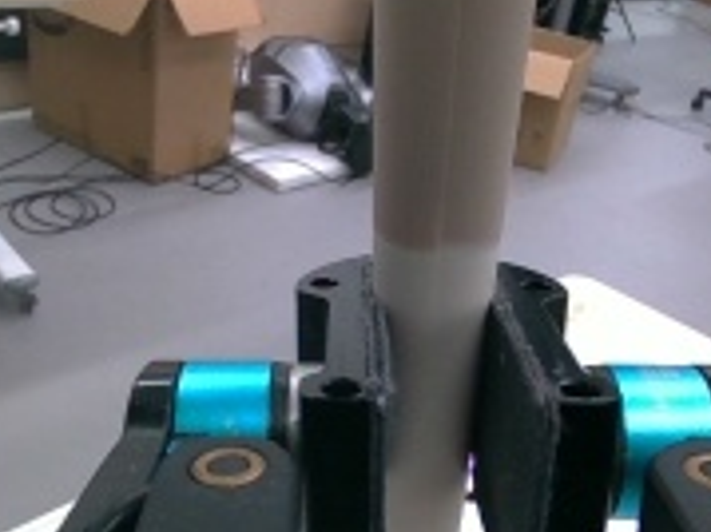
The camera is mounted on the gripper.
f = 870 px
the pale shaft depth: 0.09m
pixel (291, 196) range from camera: 2.33m
